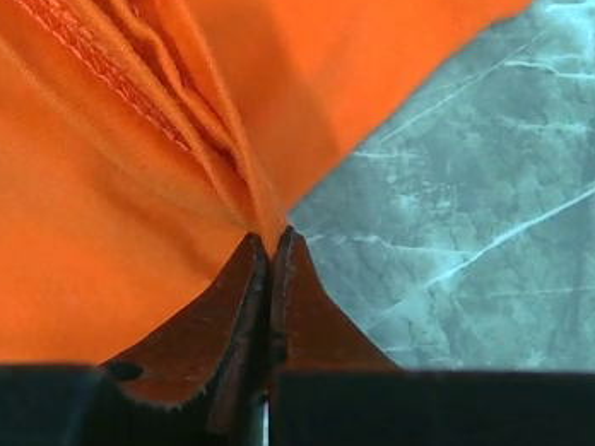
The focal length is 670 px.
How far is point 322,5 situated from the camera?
0.530 feet

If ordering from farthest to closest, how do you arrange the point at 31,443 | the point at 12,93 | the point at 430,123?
the point at 430,123 > the point at 12,93 > the point at 31,443

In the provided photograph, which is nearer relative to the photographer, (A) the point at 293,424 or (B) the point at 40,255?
(A) the point at 293,424

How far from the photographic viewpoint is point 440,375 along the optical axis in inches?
1.36

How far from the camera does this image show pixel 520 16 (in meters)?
0.17

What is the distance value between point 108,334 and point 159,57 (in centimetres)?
7.8

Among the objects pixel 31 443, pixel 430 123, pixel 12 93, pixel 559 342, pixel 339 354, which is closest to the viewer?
pixel 31 443

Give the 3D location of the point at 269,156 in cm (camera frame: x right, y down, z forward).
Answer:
(-0.7, -1.7, 17.1)

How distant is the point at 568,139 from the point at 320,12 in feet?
0.26

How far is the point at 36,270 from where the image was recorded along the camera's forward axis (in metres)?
0.17

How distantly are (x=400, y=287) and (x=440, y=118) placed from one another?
0.166 ft

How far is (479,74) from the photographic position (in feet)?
0.59

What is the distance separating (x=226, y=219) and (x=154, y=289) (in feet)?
0.10

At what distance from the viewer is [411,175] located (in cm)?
18.7

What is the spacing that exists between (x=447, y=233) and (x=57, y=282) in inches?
4.23

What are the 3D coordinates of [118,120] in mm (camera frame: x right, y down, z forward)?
(-41, -24, 155)

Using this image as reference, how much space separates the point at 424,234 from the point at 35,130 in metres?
0.11

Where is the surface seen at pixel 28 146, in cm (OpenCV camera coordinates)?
(-6.5, -1.9, 16.0)

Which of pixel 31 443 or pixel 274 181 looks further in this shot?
pixel 274 181

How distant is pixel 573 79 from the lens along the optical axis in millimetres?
182

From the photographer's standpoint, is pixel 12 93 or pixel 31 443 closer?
pixel 31 443

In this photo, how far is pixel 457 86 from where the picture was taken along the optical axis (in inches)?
7.05

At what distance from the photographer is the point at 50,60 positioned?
0.488 feet
